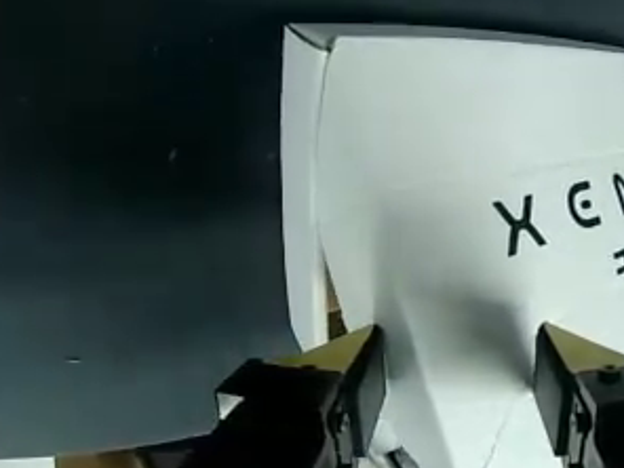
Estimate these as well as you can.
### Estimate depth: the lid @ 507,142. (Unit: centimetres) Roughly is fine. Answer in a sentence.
In this image, the depth of the lid @ 507,142 is roughly 12 centimetres.

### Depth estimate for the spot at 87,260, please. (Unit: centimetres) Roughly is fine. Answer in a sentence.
In camera coordinates, the spot at 87,260 has a depth of 17 centimetres.

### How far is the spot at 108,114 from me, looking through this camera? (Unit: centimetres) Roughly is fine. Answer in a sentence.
In this image, the depth of the spot at 108,114 is roughly 14 centimetres.

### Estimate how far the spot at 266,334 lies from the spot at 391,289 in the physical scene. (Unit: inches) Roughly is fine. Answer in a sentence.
The segment joining the spot at 391,289 and the spot at 266,334 has a length of 5 inches.

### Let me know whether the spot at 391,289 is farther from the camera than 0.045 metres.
Yes

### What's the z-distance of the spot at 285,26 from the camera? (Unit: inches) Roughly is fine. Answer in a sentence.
From the viewpoint of this photo, the spot at 285,26 is 6 inches away.

